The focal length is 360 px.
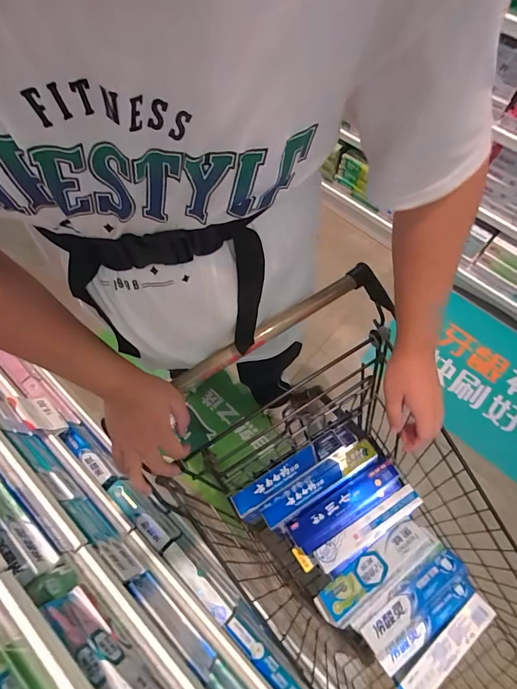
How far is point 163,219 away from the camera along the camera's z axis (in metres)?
0.298

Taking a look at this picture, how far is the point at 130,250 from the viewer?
1.071 feet

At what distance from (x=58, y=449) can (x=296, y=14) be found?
1111 millimetres

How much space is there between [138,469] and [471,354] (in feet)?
4.414

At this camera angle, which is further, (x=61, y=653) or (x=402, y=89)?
(x=61, y=653)

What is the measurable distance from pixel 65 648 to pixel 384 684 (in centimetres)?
63.7

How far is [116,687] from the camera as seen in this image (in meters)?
0.518

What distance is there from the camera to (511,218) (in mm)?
1153

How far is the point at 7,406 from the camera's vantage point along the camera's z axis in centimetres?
98.9

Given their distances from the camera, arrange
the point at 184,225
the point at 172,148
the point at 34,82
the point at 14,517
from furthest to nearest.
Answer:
the point at 14,517
the point at 184,225
the point at 172,148
the point at 34,82

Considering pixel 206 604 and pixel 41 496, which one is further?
pixel 206 604

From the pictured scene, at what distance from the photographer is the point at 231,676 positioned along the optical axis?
76.5 cm

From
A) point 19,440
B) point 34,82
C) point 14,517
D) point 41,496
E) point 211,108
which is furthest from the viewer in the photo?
point 19,440

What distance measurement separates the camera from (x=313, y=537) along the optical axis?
0.659 meters

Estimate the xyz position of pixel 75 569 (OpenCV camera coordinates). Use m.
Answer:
(-0.331, 0.406, 0.653)

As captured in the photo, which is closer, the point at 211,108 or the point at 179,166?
the point at 211,108

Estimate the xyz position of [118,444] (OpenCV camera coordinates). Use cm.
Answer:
(-18.7, 13.3, 48.3)

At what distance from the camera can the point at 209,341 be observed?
18.42 inches

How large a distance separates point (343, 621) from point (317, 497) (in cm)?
21.5

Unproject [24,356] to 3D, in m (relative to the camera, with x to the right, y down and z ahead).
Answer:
(-0.246, 0.012, 0.382)

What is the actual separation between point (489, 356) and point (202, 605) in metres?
1.269

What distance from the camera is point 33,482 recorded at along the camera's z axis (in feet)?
2.498

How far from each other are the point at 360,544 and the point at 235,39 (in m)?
0.724
